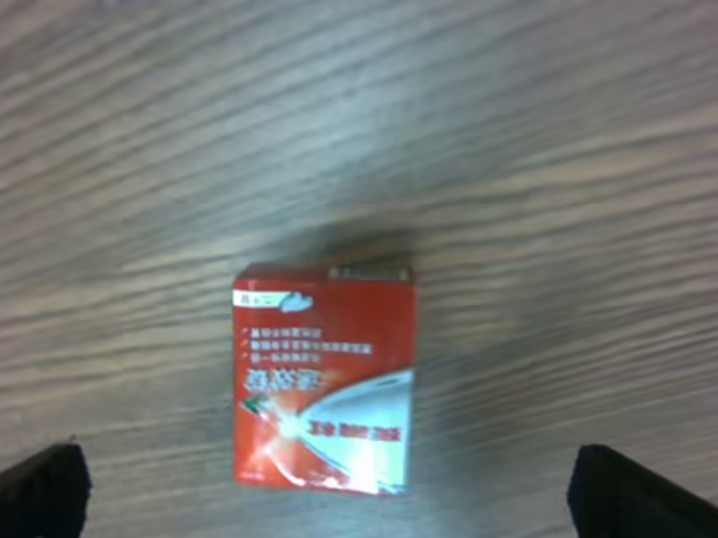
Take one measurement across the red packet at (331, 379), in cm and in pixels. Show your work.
Physical size ≈ 6.3 cm
Opposite edges: (235, 376), (411, 382)
Size in the image = sqrt((411 - 235)^2 + (382 - 376)^2) = 176 px
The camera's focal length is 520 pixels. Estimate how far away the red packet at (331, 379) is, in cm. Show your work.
Depth = focal length * physical size / size in the image = 520 * 6.3 / 176 = 18.6 cm
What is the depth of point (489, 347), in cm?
22.4
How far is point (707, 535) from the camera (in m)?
0.062
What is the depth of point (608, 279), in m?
0.216
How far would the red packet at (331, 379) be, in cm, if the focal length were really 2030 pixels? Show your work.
Depth = focal length * physical size / size in the image = 2030 * 6.3 / 176 = 72.7 cm
